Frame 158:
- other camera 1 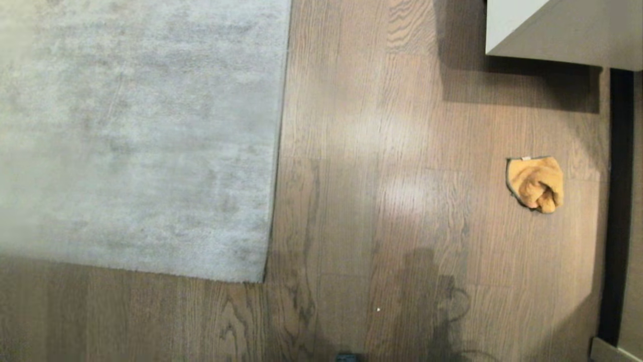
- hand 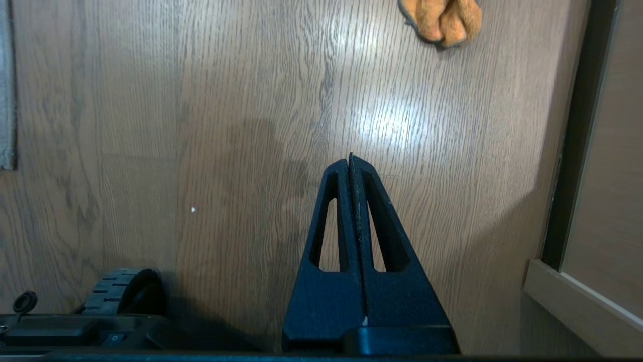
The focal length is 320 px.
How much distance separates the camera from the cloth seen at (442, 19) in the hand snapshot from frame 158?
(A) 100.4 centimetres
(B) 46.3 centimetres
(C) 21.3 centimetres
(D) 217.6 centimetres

B

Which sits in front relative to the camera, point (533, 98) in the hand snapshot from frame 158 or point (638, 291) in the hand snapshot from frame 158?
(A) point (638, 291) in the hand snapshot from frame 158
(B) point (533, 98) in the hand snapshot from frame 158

A

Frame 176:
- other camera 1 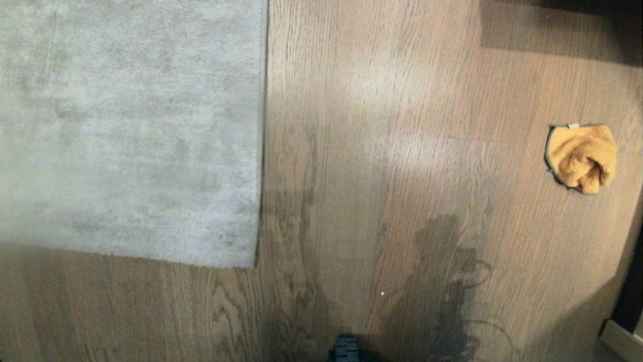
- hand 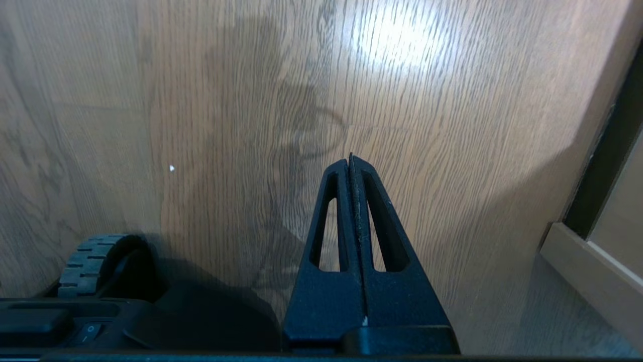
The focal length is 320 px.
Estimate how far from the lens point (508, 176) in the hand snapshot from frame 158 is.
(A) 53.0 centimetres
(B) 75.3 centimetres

A

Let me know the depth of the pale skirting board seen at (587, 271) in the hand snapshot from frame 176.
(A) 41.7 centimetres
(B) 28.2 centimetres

A

